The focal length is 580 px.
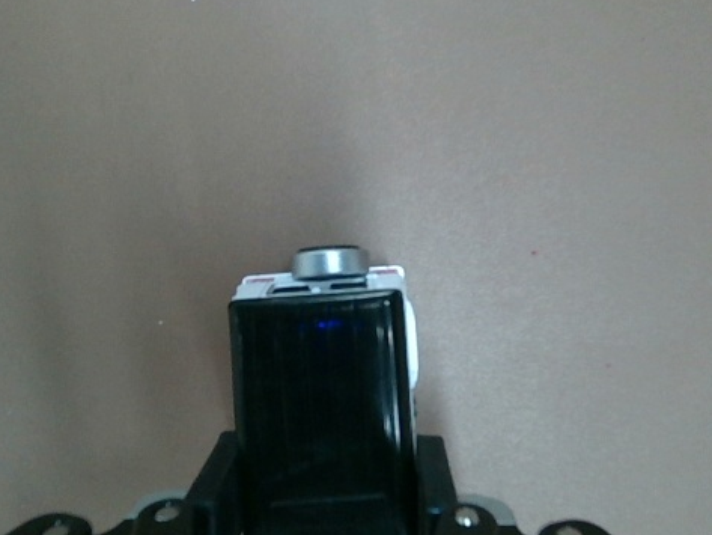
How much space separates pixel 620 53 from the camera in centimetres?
19.6

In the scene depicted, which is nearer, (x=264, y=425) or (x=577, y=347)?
(x=264, y=425)

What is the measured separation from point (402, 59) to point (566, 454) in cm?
14.2

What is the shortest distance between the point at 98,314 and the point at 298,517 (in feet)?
0.31

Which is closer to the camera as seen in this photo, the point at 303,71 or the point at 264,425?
the point at 264,425

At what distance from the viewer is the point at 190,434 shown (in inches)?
7.35

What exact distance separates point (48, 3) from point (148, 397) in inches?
5.15

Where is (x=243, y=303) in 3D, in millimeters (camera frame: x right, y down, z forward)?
(-27, 9, 142)

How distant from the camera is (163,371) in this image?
0.613ft

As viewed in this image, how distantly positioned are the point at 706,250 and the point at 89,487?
217 mm

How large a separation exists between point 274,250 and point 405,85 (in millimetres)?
70

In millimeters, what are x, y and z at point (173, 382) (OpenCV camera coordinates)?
(-58, 36, 187)

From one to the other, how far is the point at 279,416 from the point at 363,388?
21 millimetres

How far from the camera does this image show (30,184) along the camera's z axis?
0.614 feet

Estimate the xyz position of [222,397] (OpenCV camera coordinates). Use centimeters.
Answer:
(-4.3, 4.1, 18.7)

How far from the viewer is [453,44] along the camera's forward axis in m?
0.19

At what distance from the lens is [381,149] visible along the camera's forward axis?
192mm

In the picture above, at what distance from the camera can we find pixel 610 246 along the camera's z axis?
0.19 m

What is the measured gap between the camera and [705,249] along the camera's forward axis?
7.67 inches

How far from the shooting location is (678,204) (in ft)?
0.64

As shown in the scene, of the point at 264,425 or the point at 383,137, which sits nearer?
the point at 264,425
